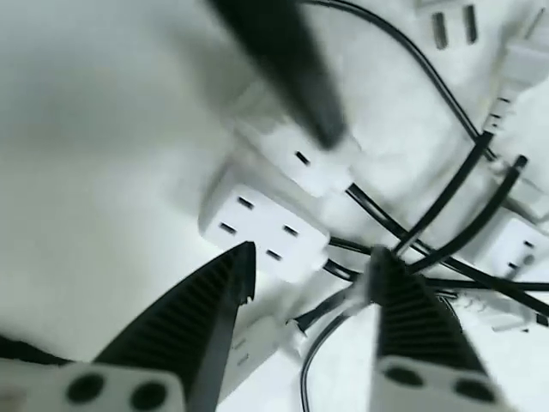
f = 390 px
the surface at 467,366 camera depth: 7.9 centimeters.
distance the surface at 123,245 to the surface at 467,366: 13.0 centimeters.
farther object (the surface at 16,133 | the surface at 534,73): The surface at 534,73.
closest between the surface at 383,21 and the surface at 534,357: The surface at 383,21.
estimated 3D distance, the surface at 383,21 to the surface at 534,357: 21.2 centimeters.
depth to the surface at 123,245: 16.1 centimeters.
